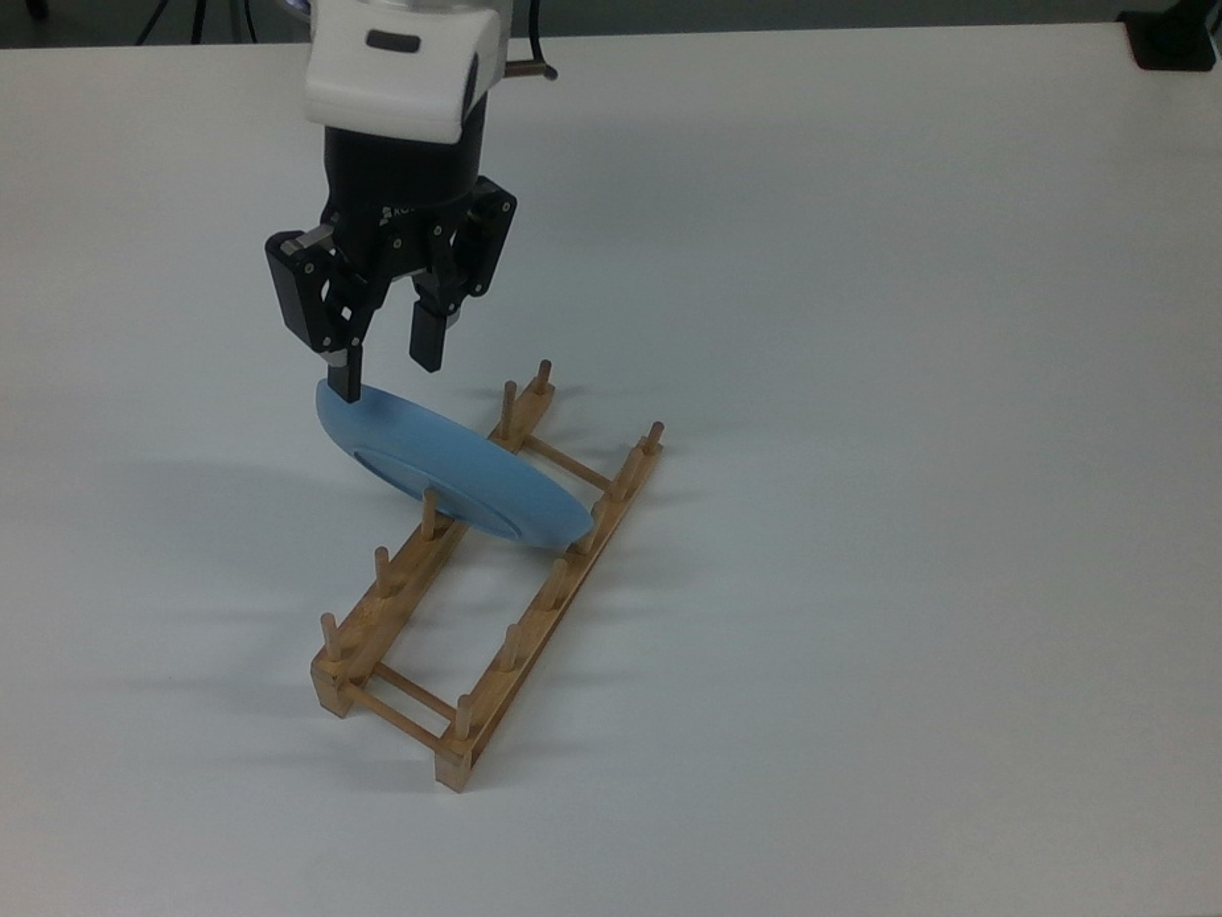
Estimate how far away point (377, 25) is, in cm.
46.9
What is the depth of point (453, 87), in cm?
45.7
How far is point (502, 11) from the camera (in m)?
0.49
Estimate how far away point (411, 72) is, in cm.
45.7
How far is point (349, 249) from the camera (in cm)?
56.4
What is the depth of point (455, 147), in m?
0.53
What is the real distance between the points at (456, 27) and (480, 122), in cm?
6.9
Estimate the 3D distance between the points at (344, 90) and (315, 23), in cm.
6.1
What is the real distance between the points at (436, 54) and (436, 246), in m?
0.14
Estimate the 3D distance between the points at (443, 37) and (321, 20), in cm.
5.0
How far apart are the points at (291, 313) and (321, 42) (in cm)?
15.7
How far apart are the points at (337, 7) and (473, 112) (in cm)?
8.2
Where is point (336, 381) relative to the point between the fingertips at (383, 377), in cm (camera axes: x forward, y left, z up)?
-3.4, 2.3, -0.5
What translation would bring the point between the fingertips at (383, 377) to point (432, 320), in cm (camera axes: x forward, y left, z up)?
-1.2, -2.7, 3.0
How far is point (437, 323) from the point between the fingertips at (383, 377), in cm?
4.4
